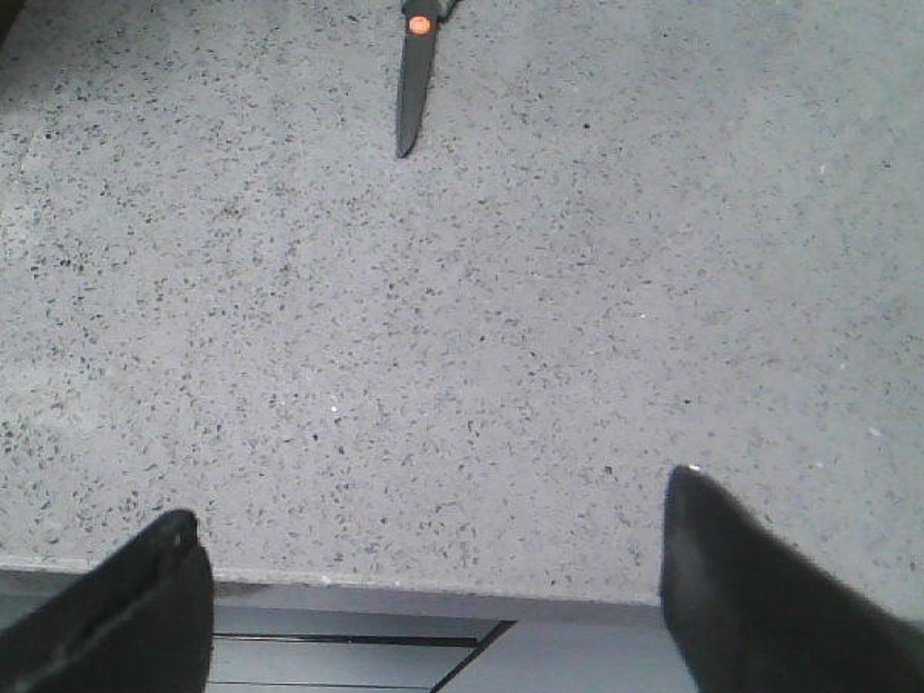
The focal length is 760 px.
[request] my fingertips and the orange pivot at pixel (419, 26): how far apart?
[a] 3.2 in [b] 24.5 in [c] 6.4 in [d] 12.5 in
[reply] d
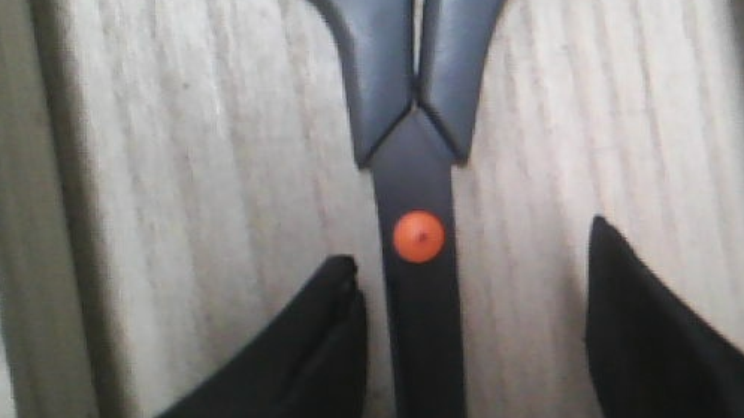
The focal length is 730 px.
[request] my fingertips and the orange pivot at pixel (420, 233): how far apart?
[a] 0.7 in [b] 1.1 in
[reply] b
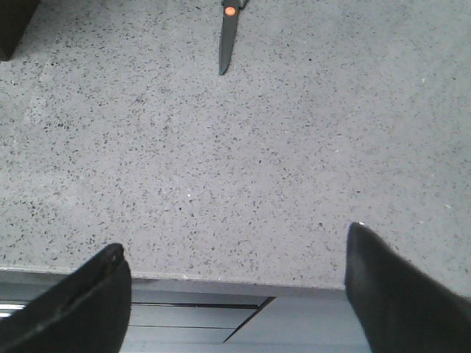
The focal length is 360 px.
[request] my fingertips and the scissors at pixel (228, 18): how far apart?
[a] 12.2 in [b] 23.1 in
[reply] a
